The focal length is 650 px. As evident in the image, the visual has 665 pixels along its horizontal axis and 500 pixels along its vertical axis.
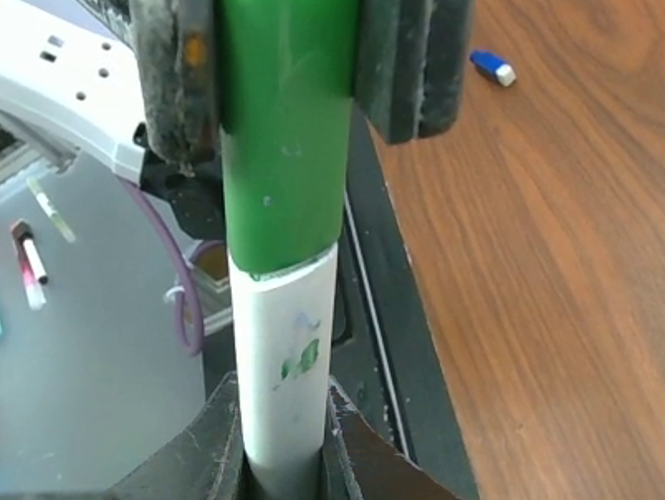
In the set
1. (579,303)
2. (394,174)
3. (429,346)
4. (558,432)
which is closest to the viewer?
(558,432)

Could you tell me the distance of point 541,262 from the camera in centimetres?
38.4

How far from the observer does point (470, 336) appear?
38.1 centimetres

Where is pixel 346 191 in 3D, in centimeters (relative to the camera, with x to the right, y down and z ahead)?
(1.0, -4.3, 48.9)

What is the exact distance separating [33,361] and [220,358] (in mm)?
215

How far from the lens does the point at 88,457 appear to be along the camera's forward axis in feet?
1.54

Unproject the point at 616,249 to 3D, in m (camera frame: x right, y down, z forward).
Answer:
(0.155, 0.000, 0.367)

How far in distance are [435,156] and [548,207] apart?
9.5cm

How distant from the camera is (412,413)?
1.229 ft

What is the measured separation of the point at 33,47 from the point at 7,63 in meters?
0.02

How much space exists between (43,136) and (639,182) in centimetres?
57.8

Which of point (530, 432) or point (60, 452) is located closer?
point (530, 432)

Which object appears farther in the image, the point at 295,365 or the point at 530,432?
the point at 530,432

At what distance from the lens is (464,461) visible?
1.132 ft

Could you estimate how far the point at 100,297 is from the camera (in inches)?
22.01

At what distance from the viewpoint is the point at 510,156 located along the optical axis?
43.3 centimetres

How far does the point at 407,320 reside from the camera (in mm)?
407

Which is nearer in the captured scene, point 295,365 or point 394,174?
point 295,365

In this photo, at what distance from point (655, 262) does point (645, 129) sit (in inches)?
3.48

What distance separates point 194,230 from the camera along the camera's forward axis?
408 millimetres

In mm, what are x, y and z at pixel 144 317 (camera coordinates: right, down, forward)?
(-153, 54, 518)

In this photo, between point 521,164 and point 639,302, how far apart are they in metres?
0.12

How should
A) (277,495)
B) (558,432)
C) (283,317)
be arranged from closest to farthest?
1. (283,317)
2. (277,495)
3. (558,432)
